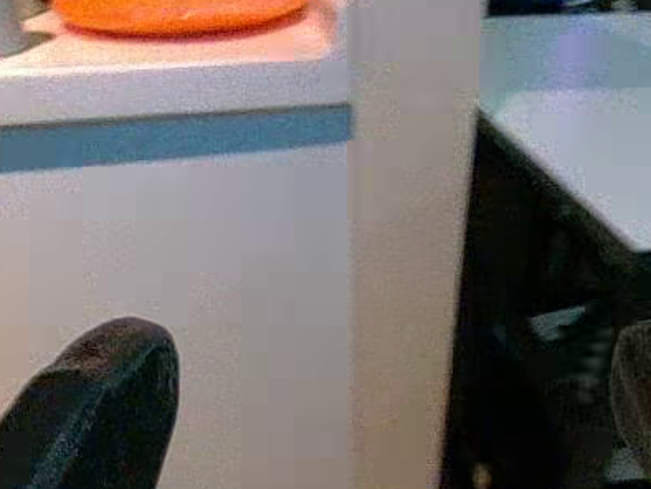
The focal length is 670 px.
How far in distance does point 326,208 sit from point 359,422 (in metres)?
0.25

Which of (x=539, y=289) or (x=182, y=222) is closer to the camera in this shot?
(x=182, y=222)

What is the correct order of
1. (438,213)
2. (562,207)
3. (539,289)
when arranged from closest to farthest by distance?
(562,207), (438,213), (539,289)

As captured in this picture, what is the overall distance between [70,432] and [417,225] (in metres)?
0.52

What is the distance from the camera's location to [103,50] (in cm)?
52.2

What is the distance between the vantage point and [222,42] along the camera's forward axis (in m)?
0.53

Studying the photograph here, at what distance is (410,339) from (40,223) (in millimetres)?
340

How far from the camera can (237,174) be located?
0.54m

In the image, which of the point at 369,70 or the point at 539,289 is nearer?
the point at 369,70

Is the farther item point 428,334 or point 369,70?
point 428,334

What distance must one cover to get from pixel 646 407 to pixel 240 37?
1.652ft

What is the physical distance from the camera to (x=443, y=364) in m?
0.66

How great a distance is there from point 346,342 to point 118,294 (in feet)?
0.69

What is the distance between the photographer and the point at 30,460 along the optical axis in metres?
0.06

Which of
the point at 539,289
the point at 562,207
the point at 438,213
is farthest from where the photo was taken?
the point at 539,289

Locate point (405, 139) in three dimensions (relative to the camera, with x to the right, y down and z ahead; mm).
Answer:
(64, -82, 531)

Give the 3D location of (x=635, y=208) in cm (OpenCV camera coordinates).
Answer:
(20.8, -2.4, 44.3)

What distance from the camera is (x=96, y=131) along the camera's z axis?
508mm

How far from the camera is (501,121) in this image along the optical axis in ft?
1.93

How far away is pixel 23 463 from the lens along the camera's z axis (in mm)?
63

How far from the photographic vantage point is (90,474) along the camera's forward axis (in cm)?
6.8

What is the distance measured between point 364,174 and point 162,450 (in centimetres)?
46.2

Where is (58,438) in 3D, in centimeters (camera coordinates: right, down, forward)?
(-2.6, 1.9, 6.6)
